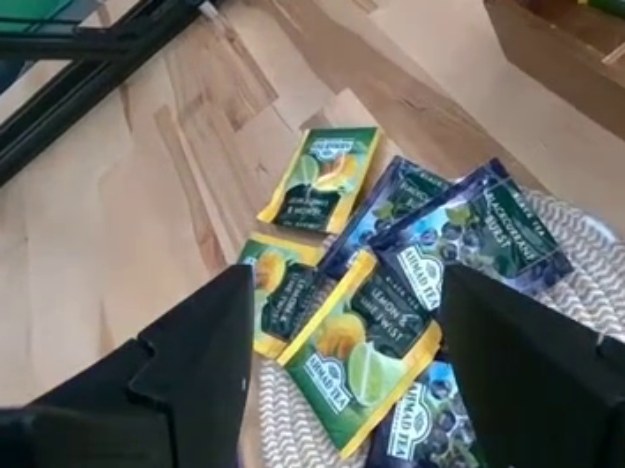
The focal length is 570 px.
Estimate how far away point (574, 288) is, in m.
0.250
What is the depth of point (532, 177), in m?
0.295
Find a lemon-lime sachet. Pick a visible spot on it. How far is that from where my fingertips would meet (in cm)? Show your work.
Where the fingertips would meet: at (358, 286), depth ≈ 10.9 cm
Lemon-lime sachet: at (361, 348), depth ≈ 27.6 cm
Forward = object depth − fingertip depth = 27.6 − 10.9 = 16.7 cm
Right of the fingertips ≈ 1.8 cm
Down from the fingertips ≈ 5.9 cm
Distance = √(forward² + right² + down²) = √(16.7² + 1.8² + 5.9²) = 17.8 cm
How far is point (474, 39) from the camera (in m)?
0.362
